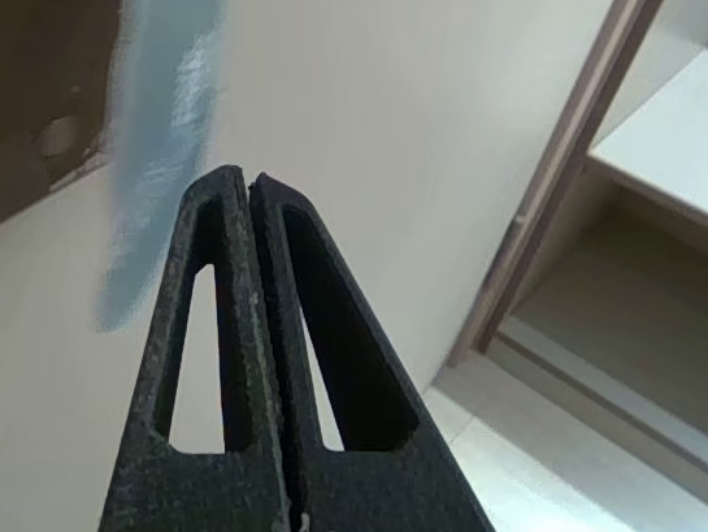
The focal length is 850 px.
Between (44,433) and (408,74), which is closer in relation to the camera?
(44,433)

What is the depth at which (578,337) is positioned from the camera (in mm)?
1412

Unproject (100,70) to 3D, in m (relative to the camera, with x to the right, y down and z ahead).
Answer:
(-0.075, -0.058, 0.242)

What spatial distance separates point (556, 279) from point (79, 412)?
1.18 m

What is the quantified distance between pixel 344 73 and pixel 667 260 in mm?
1199

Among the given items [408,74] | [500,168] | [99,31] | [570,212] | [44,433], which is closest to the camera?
[99,31]

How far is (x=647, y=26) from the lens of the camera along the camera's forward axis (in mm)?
1041

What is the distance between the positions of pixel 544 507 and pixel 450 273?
411mm

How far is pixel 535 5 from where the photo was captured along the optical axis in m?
0.73

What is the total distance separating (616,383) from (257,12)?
3.700 feet

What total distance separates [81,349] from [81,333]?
0.034ft

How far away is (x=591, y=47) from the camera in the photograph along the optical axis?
102.6 cm

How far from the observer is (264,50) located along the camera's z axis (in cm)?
38.2

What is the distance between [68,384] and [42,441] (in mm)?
33

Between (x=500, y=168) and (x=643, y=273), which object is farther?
(x=643, y=273)

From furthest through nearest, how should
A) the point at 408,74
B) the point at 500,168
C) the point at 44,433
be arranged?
1. the point at 500,168
2. the point at 408,74
3. the point at 44,433

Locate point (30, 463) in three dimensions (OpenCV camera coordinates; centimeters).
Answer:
(-15.3, 9.4, 38.2)

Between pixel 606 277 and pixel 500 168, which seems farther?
pixel 606 277

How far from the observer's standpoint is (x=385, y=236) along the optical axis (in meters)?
0.70

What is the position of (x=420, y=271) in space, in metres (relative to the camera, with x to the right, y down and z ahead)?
(0.060, 0.004, 0.870)

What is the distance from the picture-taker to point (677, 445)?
132.3cm

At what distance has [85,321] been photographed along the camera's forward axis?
36.0 cm

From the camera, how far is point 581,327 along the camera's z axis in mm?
1431
